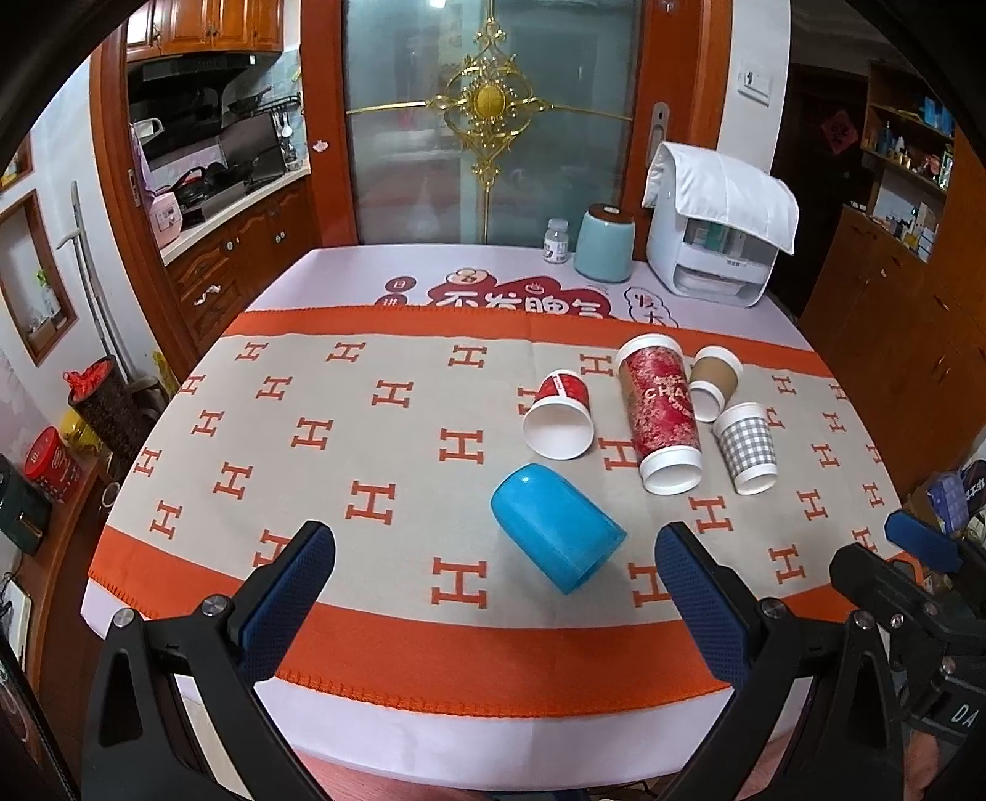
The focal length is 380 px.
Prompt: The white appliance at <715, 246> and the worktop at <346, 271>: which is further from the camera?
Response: The worktop.

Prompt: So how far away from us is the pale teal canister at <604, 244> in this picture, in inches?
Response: 23.1 in.

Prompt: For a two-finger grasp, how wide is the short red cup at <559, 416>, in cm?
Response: 6.1 cm.

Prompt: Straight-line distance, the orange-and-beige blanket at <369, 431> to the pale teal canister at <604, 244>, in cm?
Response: 49.3 cm.

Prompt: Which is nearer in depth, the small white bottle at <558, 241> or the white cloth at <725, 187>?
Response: The white cloth.

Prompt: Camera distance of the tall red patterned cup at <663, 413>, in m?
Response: 0.330 m.

